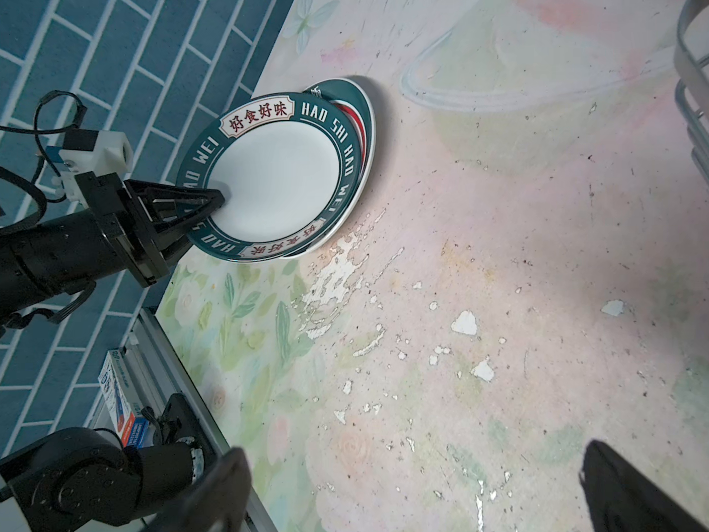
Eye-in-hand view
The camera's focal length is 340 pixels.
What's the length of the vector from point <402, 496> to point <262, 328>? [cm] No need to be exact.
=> 23 centimeters.
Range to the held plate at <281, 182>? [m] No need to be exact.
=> 0.40 meters.
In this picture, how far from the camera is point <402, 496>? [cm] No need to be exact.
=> 26 centimeters.
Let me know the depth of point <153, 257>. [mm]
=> 329 millimeters.
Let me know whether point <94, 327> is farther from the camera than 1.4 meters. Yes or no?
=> No.
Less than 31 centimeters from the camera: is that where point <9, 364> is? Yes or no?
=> No.
